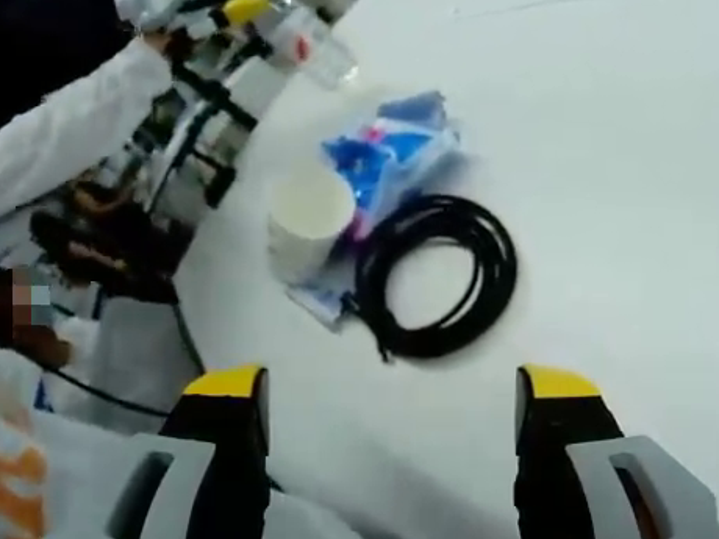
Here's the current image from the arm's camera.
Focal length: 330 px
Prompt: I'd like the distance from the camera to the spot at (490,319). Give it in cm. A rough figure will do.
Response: Approx. 17 centimeters

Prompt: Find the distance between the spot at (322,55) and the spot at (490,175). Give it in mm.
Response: Approx. 256 millimeters

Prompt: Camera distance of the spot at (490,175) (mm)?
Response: Approx. 218 millimeters

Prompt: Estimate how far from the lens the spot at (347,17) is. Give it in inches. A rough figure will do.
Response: Approx. 27 inches

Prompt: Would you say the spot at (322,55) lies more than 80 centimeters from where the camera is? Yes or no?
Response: No

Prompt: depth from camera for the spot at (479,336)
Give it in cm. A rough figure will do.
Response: Approx. 18 centimeters

